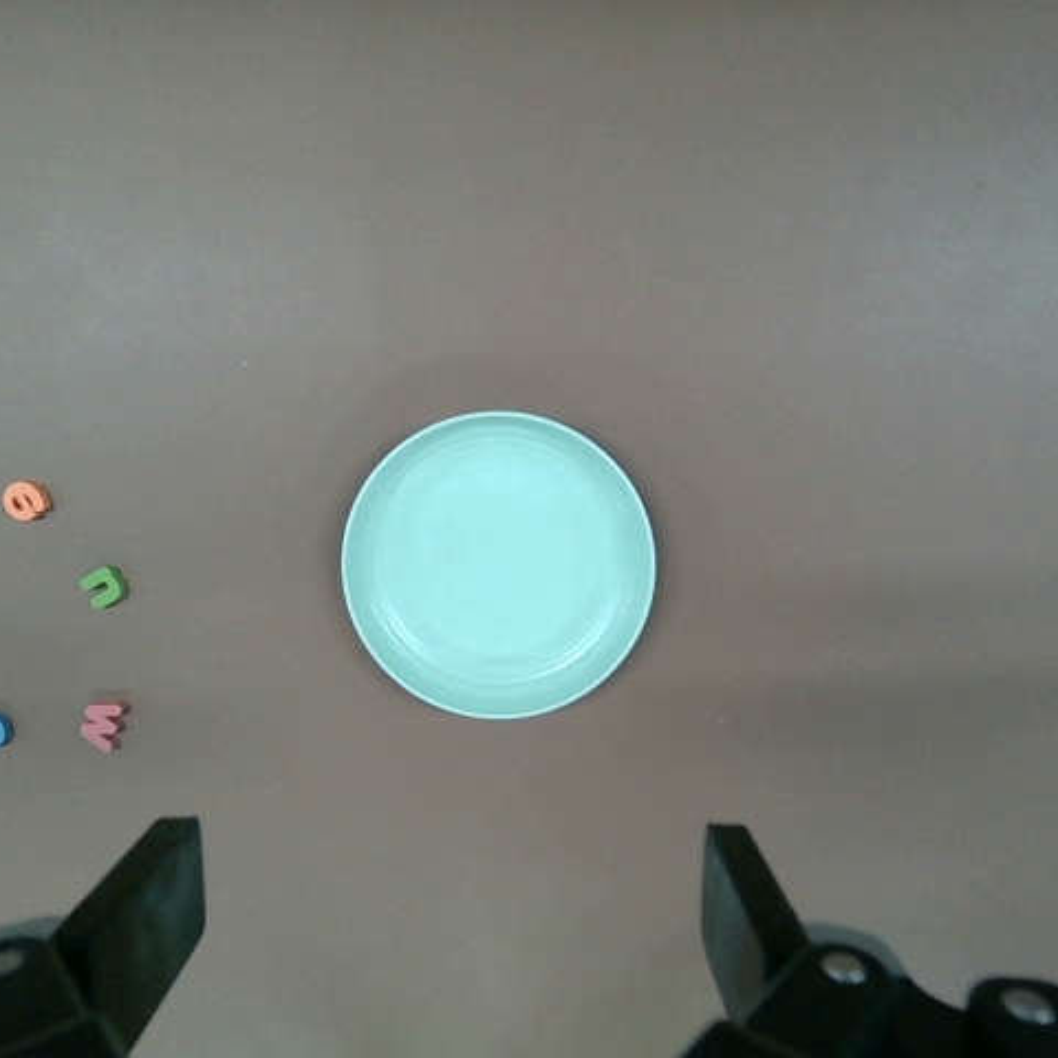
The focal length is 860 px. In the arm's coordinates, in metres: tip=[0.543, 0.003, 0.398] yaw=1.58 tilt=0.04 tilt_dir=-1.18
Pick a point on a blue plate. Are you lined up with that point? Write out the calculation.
Blue plate: at (499, 538)
Spot straight below the gripper: (515, 544)
Gap right in the picture ≈ -0.011 m
Gap up in the picture ≈ 0.004 m
Picture right, in the arm's axes = (cos(yaw), sin(yaw)) = (cos(1.58), sin(1.58)) = (-0.009, 1.000)
Picture up, in the arm's axes = (-sin(yaw), cos(yaw)) = (-1.000, -0.009)
Move = gap right × picture right + gap up × picture up = -0.011 × (-0.009, 1.000) + 0.004 × (-1.000, -0.009) = (-0.004, -0.011) m
Goal = tip + move = (0.543, 0.003) + (-0.004, -0.011) = (0.539, -0.008) m
Length of the move = √((-0.004)² + (-0.011)²) = 0.012 m
Lined up (within 0.02 m)? 0.012 < 0.02, so yes
